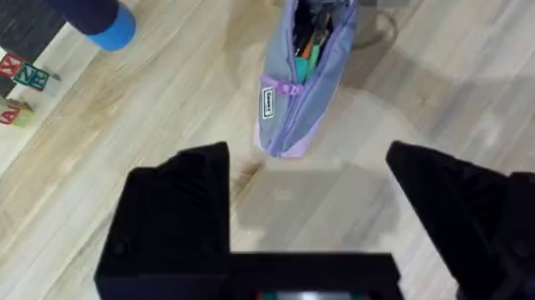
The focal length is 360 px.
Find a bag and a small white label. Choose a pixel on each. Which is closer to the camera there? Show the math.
Bag: at (296, 90), depth ≈ 40.2 cm
Small white label: at (267, 91), depth ≈ 44.9 cm
Depths: 40.2 < 44.9
Closer: bag
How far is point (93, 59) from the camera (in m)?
0.58
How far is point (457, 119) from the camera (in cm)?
45.3
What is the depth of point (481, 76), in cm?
45.8
